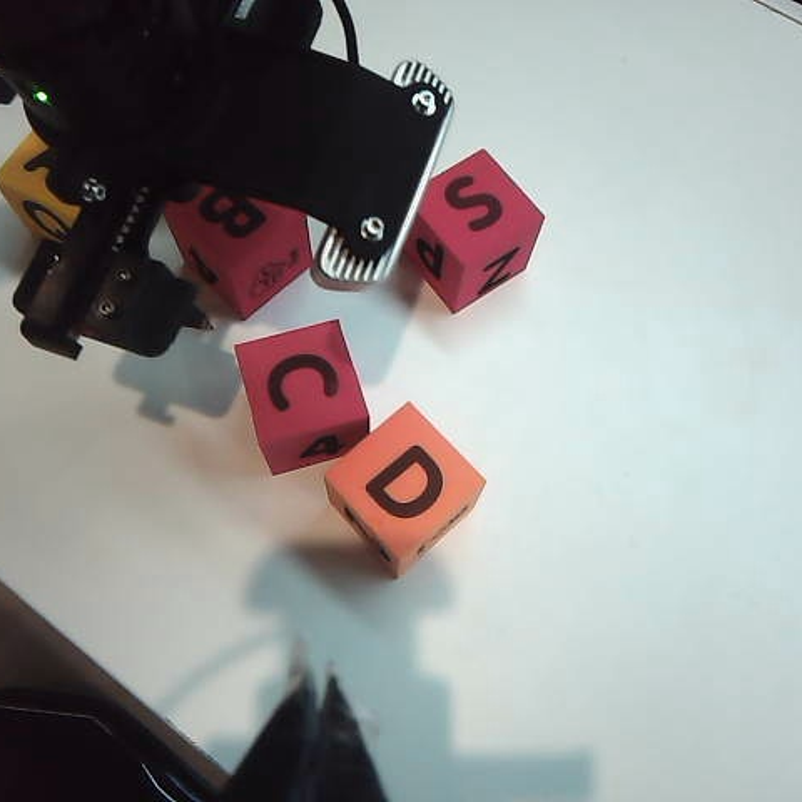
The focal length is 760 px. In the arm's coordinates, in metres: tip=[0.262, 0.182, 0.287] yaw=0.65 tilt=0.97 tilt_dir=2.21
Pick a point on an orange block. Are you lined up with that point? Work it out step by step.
Orange block: pixel (403, 485)
Spot straight below the gripper: (355, 726)
Gap right in the image ≈ 0.017 m
Gap up in the image ≈ 0.094 m
Image right, in the arm's axes = (cos(yaw), sin(yaw)) = (cos(0.65), sin(0.65)) = (0.796, 0.605)
Image up, in the arm's axes = (-sin(yaw), cos(yaw)) = (-0.605, 0.796)
Move = gap right × image right + gap up × image up = 0.017 × (0.796, 0.605) + 0.094 × (-0.605, 0.796) = (-0.043, 0.085) m
Goal = tip + move = (0.262, 0.182) + (-0.043, 0.085) = (0.219, 0.267) m
Distance to move = √((-0.043)² + 0.085²) = 0.095 m
Lined up (within 0.02 m)? 0.095 ≥ 0.02, so no
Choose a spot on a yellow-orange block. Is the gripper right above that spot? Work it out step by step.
Yellow-orange block: pixel (47, 216)
Spot straight below the gripper: (355, 726)
Gap right in the image ≈ -0.165 m
Gap up in the image ≈ 0.231 m
Image right, in the arm's axes = (cos(yaw), sin(yaw)) = (cos(0.65), sin(0.65)) = (0.796, 0.605)
Image up, in the arm's axes = (-sin(yaw), cos(yaw)) = (-0.605, 0.796)
Move = gap right × image right + gap up × image up = -0.165 × (0.796, 0.605) + 0.231 × (-0.605, 0.796) = (-0.271, 0.084) m
Goal = tip + move = (0.262, 0.182) + (-0.271, 0.084) = (-0.009, 0.266) m
Distance to move = √((-0.271)² + 0.084²) = 0.284 m
Lined up (within 0.02 m)? 0.284 ≥ 0.02, so no
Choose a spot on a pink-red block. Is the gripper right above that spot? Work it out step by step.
Pink-red block: pixel (299, 375)
Spot straight below the gripper: (355, 726)
Gap right in the image ≈ -0.031 m
Gap up in the image ≈ 0.143 m
Image right, in the arm's axes = (cos(yaw), sin(yaw)) = (cos(0.65), sin(0.65)) = (0.796, 0.605)
Image up, in the arm's axes = (-sin(yaw), cos(yaw)) = (-0.605, 0.796)
Move = gap right × image right + gap up × image up = -0.031 × (0.796, 0.605) + 0.143 × (-0.605, 0.796) = (-0.111, 0.095) m
Goal = tip + move = (0.262, 0.182) + (-0.111, 0.095) = (0.151, 0.277) m
Distance to move = √((-0.111)² + 0.095²) = 0.146 m
Lined up (within 0.02 m)? 0.146 ≥ 0.02, so no
